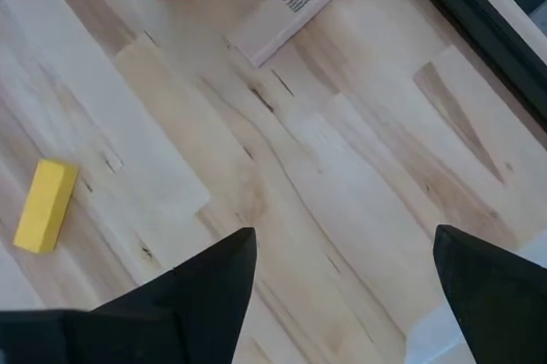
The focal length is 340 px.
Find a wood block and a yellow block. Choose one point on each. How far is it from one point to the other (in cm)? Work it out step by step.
Wood block: pixel (279, 26), depth ≈ 25.7 cm
Yellow block: pixel (46, 206), depth ≈ 27.0 cm
Offset in the image plane ≈ 23.6 cm
Depth offset = 27.0 - 25.7 = 1.3 cm
Straight-line distance = √(offset in the image plane² + depth offset²) = √(23.6² + 1.3²) = 23.6 cm
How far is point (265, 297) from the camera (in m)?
0.264
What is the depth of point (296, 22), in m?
0.259
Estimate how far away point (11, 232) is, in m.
0.290
